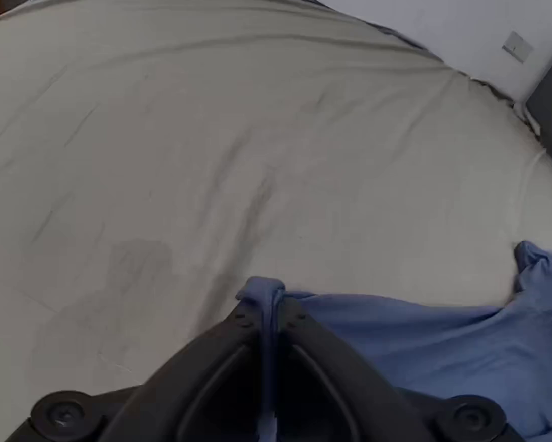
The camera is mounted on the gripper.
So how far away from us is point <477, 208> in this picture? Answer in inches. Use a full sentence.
Point <477, 208> is at a depth of 16.2 inches.
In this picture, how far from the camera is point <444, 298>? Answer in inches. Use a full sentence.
The range from the camera to point <444, 298> is 11.7 inches.
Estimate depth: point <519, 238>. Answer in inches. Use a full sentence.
The range from the camera to point <519, 238> is 16.3 inches.
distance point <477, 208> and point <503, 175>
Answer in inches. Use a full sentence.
Measured point to point, point <477, 208> and point <503, 175> are 8.9 inches apart.
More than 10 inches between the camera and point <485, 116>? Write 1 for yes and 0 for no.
1
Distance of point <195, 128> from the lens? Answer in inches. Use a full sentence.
Seen from the camera, point <195, 128> lies at a depth of 12.5 inches.
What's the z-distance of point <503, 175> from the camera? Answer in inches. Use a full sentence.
Point <503, 175> appears at a camera distance of 20.4 inches.
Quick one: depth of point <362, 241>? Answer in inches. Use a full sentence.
Measured from the camera, point <362, 241> is 12.0 inches away.
